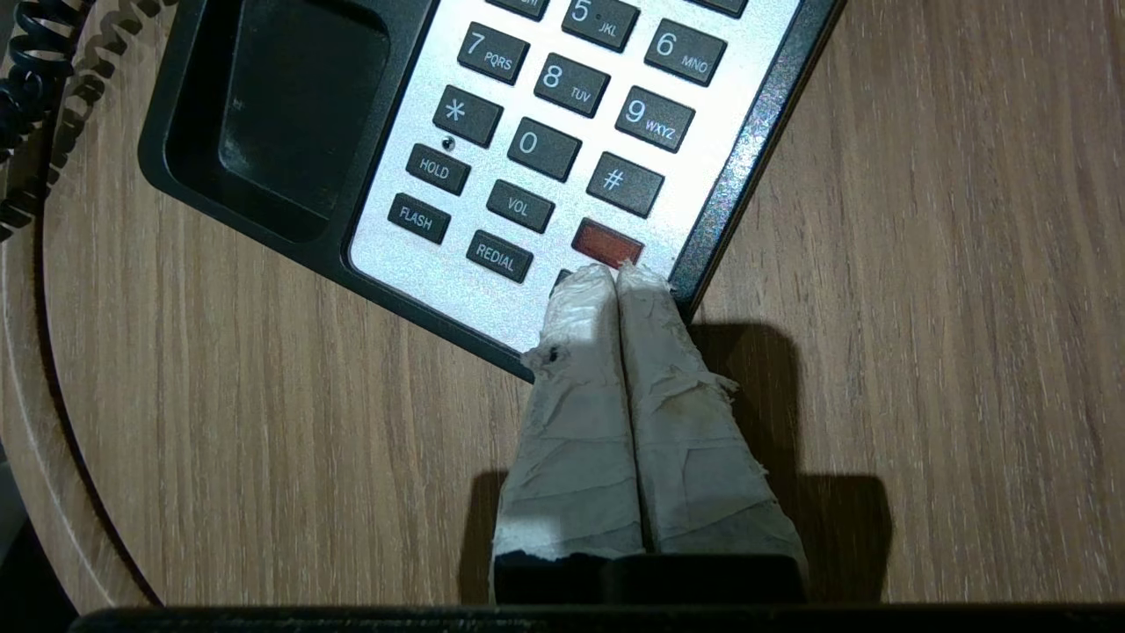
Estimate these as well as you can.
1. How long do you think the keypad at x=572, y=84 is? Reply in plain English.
Roughly 0.015 meters at its longest.
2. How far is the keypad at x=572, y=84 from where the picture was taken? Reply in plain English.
The depth is 0.126 meters.
